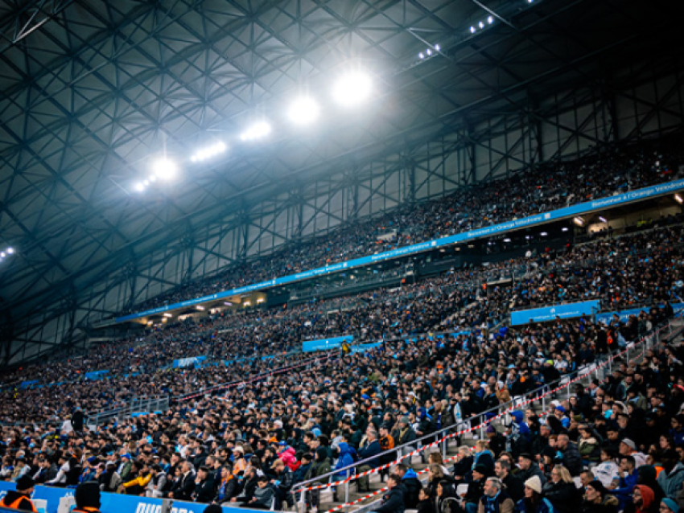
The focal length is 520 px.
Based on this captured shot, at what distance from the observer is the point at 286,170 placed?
43.1m

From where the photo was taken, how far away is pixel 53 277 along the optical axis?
162ft

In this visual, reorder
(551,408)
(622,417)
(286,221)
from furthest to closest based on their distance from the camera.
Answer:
1. (286,221)
2. (551,408)
3. (622,417)

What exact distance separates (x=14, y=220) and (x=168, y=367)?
16.6m

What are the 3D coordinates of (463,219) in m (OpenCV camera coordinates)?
(7.80, -2.41, 33.44)

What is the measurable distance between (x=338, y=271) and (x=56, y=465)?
26.6 m

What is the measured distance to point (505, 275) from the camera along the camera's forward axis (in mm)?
26812

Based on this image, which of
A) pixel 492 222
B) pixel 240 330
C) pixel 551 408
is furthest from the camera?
pixel 240 330

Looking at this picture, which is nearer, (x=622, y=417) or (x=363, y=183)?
(x=622, y=417)

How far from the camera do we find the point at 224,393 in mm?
22250

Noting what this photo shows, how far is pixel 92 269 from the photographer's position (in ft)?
170

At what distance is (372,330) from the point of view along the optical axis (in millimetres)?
27312

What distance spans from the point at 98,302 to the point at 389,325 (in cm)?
3888

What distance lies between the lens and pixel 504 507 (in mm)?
5836

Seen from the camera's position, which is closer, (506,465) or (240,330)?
(506,465)

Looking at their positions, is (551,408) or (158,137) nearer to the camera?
(551,408)

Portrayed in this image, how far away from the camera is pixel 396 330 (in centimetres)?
2630

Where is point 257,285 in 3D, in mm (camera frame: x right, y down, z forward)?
(-6863, 2397, 42375)

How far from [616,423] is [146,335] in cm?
4526

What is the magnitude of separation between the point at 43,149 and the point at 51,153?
60cm

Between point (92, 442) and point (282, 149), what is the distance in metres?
28.9

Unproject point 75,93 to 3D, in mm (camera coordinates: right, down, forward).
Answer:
(-16143, -9861, 31422)

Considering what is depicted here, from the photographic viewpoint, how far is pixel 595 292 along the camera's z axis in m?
20.5
